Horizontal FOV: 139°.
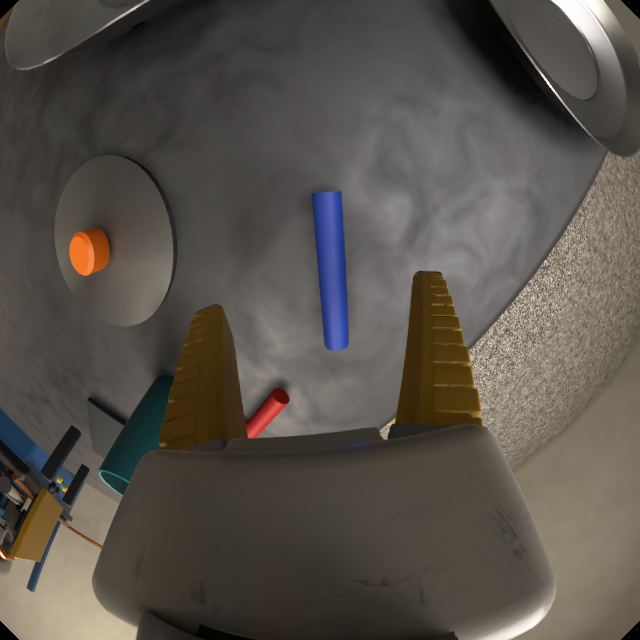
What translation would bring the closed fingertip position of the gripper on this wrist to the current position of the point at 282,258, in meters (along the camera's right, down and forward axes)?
(-0.030, -0.042, 0.043)

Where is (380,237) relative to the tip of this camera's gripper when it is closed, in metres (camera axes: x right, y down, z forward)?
(0.050, -0.058, 0.034)

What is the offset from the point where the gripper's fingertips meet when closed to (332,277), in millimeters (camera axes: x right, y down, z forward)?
(11, -23, 29)

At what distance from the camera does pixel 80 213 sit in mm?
170

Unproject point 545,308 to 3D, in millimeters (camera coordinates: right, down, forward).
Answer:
(1323, -67, 1157)

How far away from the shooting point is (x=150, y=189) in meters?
0.171

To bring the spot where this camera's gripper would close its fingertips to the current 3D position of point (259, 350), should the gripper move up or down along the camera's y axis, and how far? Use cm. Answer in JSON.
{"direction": "down", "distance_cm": 3.9}

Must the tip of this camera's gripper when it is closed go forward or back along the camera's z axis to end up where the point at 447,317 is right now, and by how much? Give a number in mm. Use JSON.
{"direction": "back", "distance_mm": 68}

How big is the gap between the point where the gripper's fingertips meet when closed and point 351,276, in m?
0.064

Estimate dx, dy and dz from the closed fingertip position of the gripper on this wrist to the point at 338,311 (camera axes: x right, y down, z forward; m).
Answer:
(0.016, 0.002, 0.042)

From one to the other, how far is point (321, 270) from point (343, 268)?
0.66 inches

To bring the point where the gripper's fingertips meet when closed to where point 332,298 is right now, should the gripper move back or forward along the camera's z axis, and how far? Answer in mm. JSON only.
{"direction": "forward", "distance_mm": 37}

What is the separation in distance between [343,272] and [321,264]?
0.059ft

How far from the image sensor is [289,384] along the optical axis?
27.4cm

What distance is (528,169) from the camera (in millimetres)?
163

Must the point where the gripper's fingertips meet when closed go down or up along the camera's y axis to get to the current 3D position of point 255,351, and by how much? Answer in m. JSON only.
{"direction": "down", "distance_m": 0.040}

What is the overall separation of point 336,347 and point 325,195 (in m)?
0.124

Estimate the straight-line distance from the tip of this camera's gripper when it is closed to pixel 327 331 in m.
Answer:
0.057

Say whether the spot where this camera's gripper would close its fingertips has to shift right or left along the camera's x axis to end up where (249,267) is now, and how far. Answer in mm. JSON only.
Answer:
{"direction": "left", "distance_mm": 58}

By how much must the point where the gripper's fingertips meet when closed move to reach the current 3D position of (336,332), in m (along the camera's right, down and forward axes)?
(0.015, 0.019, 0.051)
